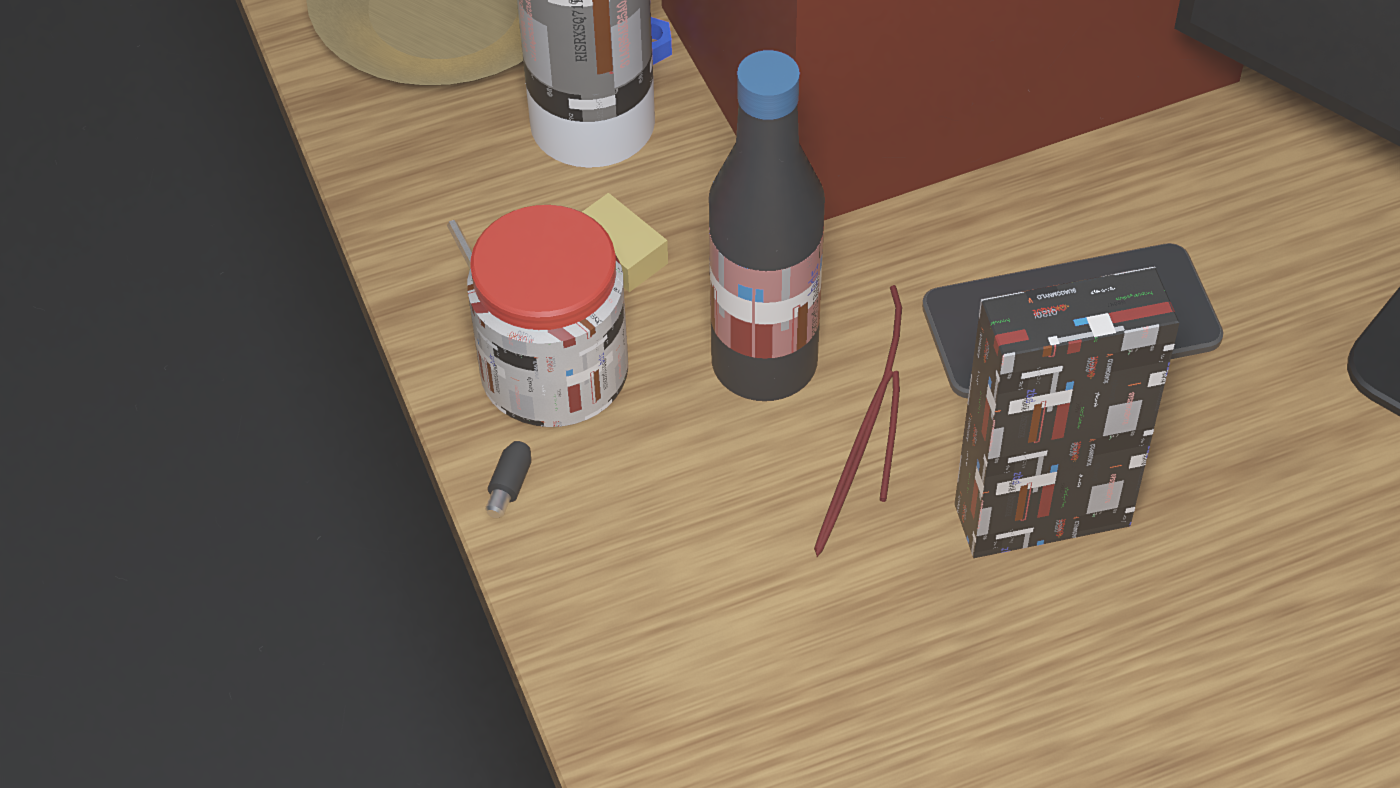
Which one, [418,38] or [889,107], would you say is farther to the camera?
[418,38]

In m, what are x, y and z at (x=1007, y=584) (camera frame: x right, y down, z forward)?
(0.162, 0.100, 1.270)

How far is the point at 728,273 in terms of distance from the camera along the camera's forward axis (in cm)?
126.2

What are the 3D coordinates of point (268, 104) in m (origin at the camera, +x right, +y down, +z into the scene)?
(-0.427, -0.286, 2.392)

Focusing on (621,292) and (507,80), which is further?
(507,80)

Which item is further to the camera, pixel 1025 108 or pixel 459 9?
pixel 459 9

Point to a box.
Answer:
(1062, 409)

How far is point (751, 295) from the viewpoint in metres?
1.267

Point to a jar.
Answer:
(548,315)

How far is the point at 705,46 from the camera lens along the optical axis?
57.36 inches

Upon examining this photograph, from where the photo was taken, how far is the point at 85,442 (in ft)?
7.071

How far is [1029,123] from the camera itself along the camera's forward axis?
1.425 m

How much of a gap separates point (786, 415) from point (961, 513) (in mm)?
116

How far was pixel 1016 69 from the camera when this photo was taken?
1381 millimetres

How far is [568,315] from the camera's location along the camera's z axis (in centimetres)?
125.6

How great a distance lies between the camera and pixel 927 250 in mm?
1404

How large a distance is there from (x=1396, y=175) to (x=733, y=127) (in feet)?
1.294

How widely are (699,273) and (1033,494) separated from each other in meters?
0.261

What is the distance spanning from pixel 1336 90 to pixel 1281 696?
0.332 meters
